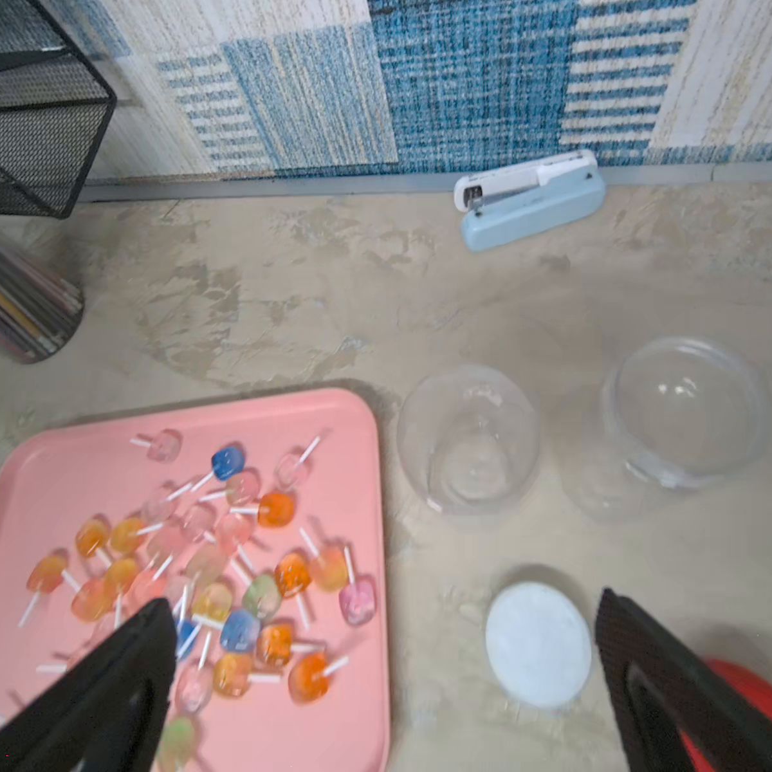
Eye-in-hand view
**Give the coordinates of the stapler relative to where the fingertips meet when the gripper is closed, in mm, camera axes x right, y down, z forward.**
(97, -178, 230)

